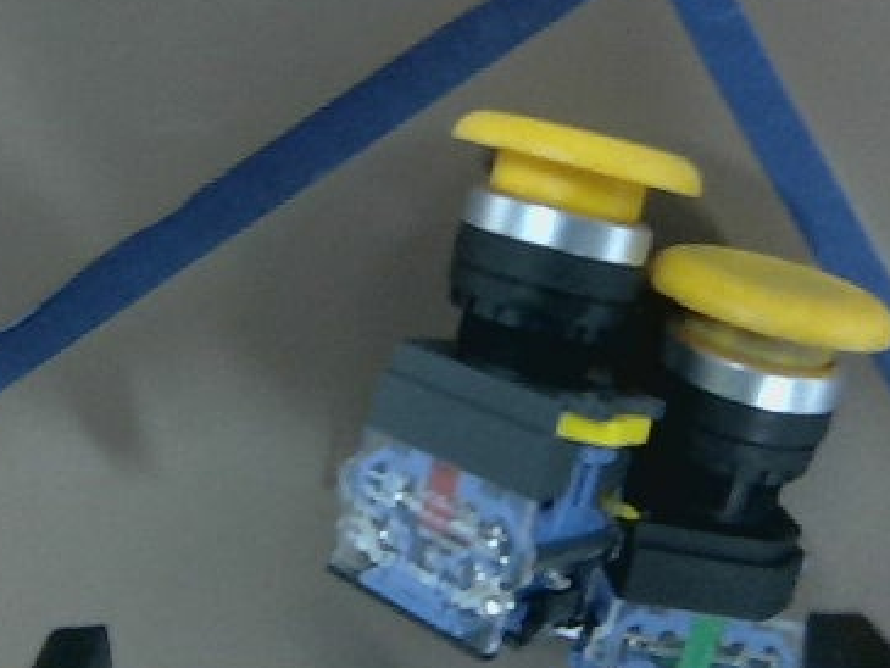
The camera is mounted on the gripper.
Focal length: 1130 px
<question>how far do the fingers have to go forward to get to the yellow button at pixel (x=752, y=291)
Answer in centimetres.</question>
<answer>2.0 centimetres</answer>
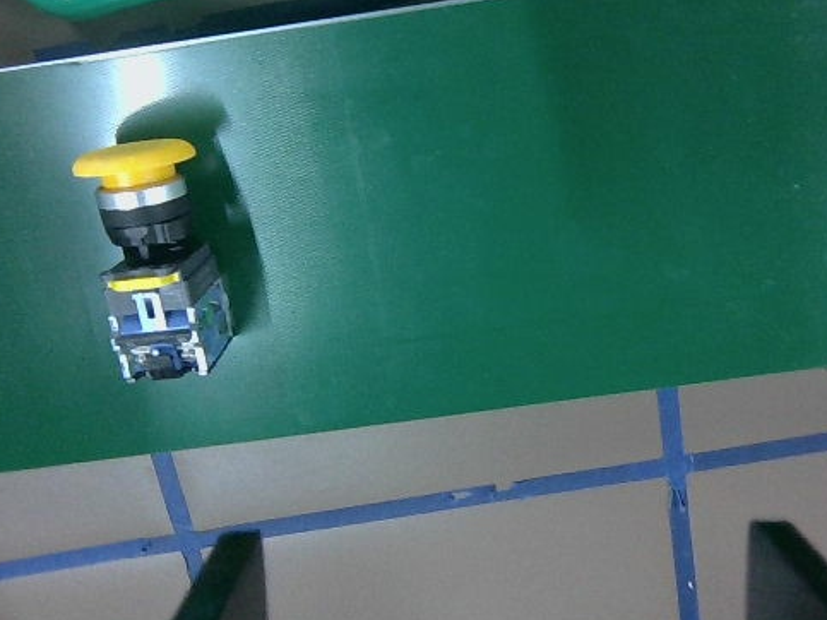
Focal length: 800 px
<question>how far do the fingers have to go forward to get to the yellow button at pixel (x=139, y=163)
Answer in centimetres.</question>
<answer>10.4 centimetres</answer>
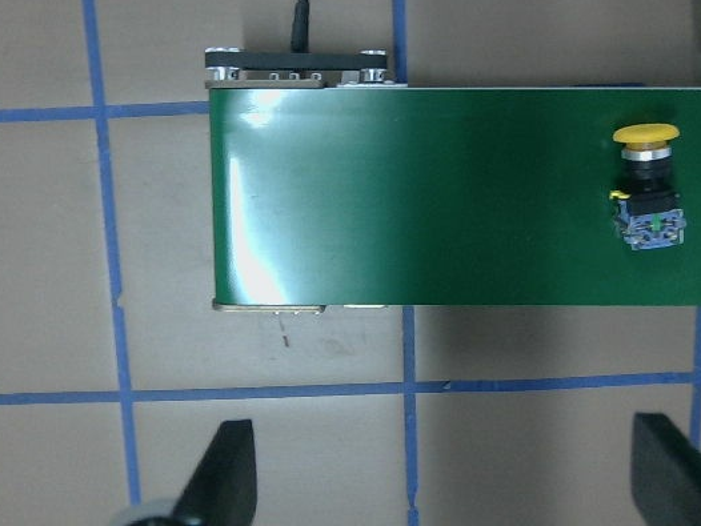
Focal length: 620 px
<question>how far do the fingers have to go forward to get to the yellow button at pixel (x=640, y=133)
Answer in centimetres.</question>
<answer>25.5 centimetres</answer>
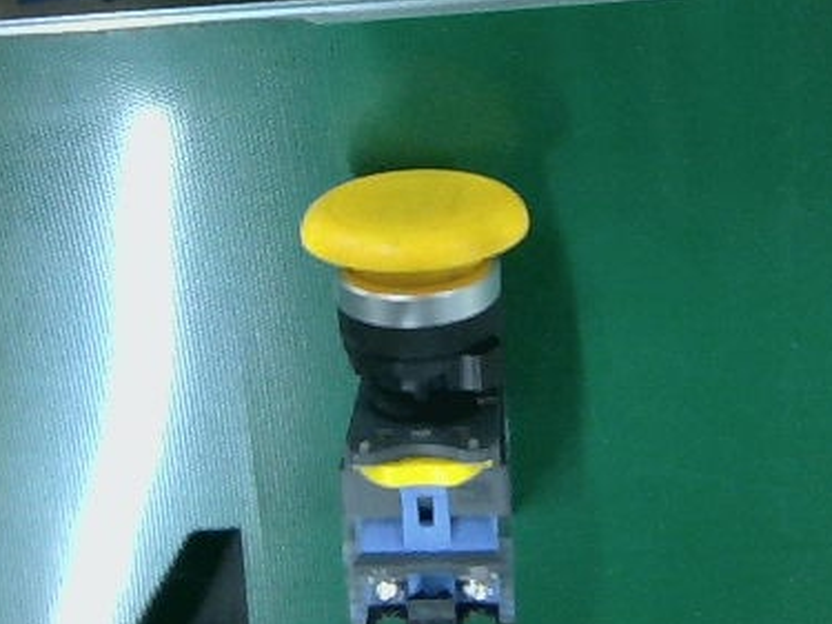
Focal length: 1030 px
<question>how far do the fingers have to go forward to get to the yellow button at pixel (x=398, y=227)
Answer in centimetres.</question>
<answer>1.8 centimetres</answer>
